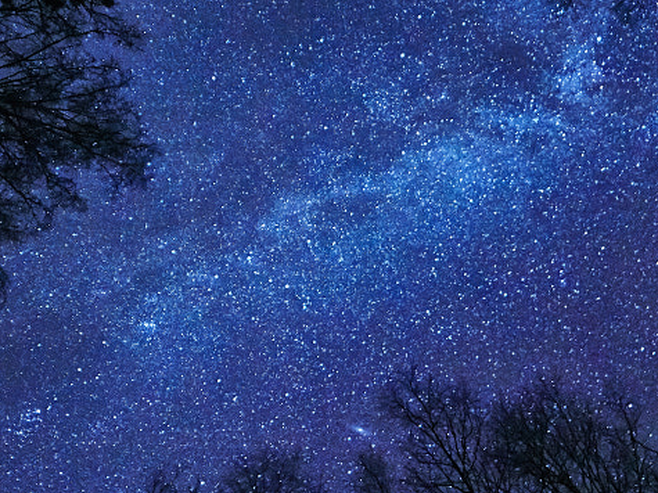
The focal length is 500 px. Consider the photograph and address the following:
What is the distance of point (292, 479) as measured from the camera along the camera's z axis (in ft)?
33.2

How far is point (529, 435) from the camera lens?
8.36 meters

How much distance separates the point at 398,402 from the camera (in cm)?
882

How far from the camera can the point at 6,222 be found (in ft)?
16.2

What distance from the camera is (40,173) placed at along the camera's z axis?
4831 millimetres

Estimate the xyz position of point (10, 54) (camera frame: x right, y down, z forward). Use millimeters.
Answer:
(-2769, -1710, 4116)

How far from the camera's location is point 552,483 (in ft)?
24.9

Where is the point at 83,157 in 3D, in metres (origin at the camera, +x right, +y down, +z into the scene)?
(-2.47, -0.96, 4.91)

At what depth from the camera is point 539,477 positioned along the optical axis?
7.76m

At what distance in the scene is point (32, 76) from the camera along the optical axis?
4291 mm

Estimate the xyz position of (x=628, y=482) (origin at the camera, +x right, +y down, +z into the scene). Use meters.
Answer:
(4.23, 3.21, 7.70)

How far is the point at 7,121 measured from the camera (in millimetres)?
4379
